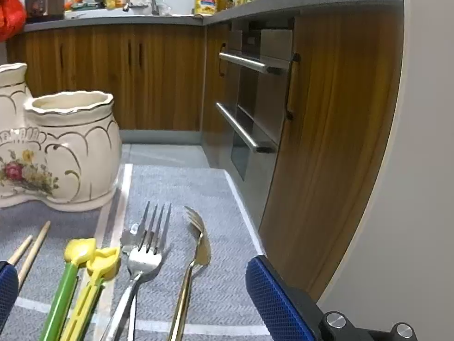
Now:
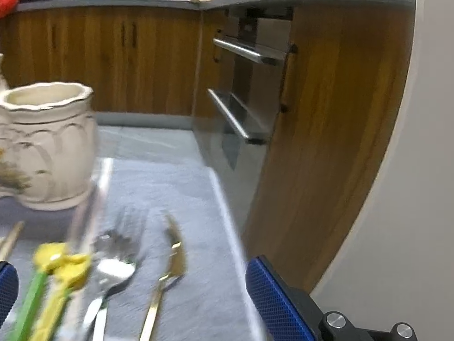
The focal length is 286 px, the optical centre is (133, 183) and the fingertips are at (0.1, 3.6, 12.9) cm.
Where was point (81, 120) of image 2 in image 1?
[106, 123]
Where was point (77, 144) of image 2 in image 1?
[104, 146]
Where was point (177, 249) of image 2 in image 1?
[200, 240]
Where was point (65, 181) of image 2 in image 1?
[92, 182]
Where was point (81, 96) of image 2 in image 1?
[106, 101]
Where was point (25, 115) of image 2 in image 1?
[54, 118]
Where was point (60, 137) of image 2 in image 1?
[87, 139]
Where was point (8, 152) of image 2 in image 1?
[37, 154]
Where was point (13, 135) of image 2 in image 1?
[42, 137]
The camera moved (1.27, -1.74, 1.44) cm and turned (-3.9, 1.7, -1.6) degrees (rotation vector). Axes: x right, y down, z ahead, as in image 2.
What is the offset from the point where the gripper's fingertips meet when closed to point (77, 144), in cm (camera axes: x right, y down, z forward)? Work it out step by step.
Match in image 1: (104, 146)
Lens distortion: small
Without the rotation = (104, 146) rotated by (3.9, -1.7, 1.6) degrees = (96, 125)
Parallax in x = 96 - 77 = 19 px
Pixels from centre = 96 - 133 = -37 px
Depth = (focal length * move right - pixels from centre * move ahead) / parallax = (286 * 1.27 - (-37) * 1.44) / 19 = (363.22 - (-53.28)) / 19 = 416.5 / 19 = 21.9 cm
Right of the camera = (x - centre x) * depth / focal length = (77 - 133) * 21.9 / 286 = -4.3 cm
Down from the camera = (y - centre y) * depth / focal length = (144 - 183) * 21.9 / 286 = -3.0 cm
Offset = (right, down, depth) - fingertips = (-4.3, -3.0, 21.9) - (0.1, 3.6, 12.9) = (-4.4, -6.6, 9.0) cm
Between the fingers? no
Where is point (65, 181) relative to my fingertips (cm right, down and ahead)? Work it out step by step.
Match in image 1: (92, 182)
Lens distortion: small
Without the rotation = (92, 182) rotated by (3.9, -1.7, 1.6) degrees = (83, 161)
Parallax in y = 161 - 181 = -20 px
Pixels from centre = 161 - 183 = -22 px
Depth = (focal length * move down - pixels from centre * move ahead) / parallax = (286 * (-1.74) - (-22) * 1.44) / (-20) = (-497.64 - (-31.68)) / (-20) = -465.96 / (-20) = 23.3 cm
Right of the camera ~ -5.7 cm
Down from the camera ~ -0.1 cm
Offset = (right, down, depth) - fingertips = (-5.7, -0.1, 23.3) - (0.1, 3.6, 12.9) = (-5.8, -3.7, 10.4) cm
Between the fingers? no
